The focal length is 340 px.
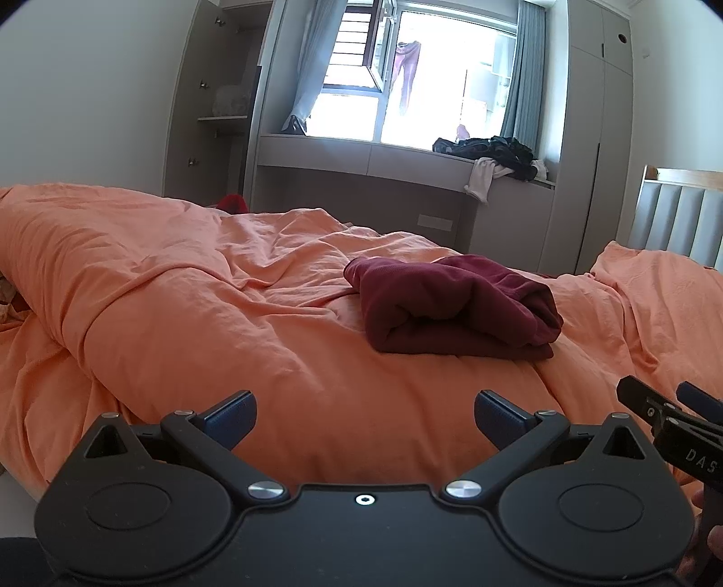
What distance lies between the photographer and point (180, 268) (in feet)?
1.183

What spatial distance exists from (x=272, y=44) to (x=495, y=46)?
186.2 centimetres

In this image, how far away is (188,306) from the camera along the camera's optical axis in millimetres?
293

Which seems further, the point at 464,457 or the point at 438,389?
the point at 438,389

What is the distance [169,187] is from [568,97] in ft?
8.446

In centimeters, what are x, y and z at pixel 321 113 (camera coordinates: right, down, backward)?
(-34.9, -157.3, -232.8)

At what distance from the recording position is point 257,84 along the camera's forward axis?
58.64 inches

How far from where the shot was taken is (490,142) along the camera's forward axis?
69.57 inches

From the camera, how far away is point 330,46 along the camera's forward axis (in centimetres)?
190.0

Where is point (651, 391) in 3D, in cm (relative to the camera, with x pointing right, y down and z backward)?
(17.4, 4.8, -14.8)

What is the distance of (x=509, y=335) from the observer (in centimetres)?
29.3

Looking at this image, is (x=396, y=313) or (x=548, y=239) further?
(x=548, y=239)

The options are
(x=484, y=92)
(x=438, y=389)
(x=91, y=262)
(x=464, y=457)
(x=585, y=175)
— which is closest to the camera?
(x=464, y=457)

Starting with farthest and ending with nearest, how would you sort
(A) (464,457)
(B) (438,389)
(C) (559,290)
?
(C) (559,290), (B) (438,389), (A) (464,457)

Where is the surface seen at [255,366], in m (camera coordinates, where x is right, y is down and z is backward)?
(-0.087, 0.043, -0.258)

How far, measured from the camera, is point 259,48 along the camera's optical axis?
1991 millimetres

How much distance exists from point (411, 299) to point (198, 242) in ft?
1.458

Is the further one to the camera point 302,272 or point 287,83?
point 287,83

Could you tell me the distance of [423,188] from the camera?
2330mm

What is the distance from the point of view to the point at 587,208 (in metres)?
1.748

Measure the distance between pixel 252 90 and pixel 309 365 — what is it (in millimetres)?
1852

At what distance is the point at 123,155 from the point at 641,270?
2251mm

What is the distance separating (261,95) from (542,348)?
6.563ft
